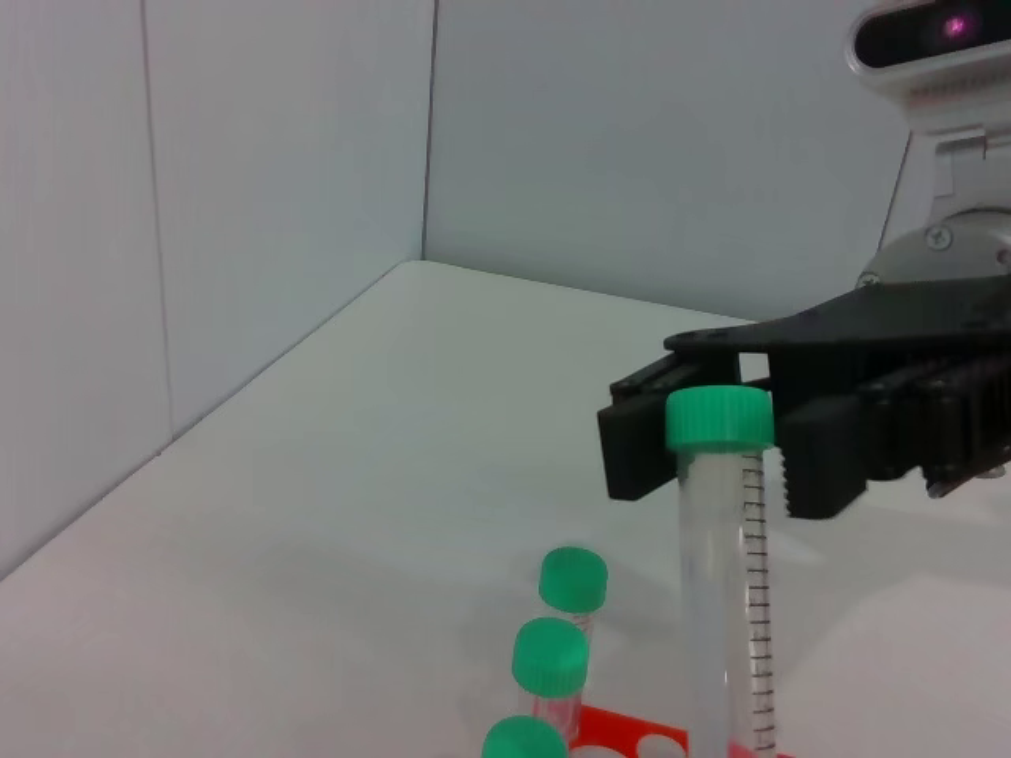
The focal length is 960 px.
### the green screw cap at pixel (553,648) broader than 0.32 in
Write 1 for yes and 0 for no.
1

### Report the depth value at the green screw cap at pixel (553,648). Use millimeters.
264 mm.

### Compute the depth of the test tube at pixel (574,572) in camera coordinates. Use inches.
11.7 in.

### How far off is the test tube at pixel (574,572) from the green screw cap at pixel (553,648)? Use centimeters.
3.6 cm.

